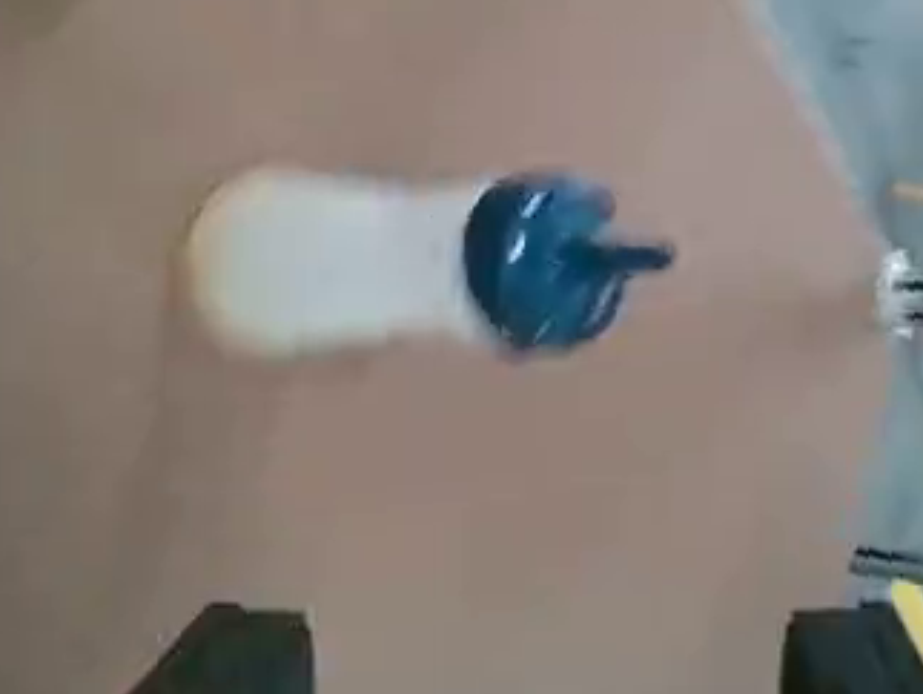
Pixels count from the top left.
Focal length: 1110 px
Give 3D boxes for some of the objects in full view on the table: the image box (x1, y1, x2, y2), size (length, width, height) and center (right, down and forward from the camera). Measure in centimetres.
- white bottle with blue cap: [186, 166, 674, 358], [6.1, 5.7, 17.2], [-2.5, -3.2, 40.4] cm
- white plastic container: [186, 166, 493, 358], [7.4, 3.2, 13.0], [-4.6, -3.1, 41.2] cm

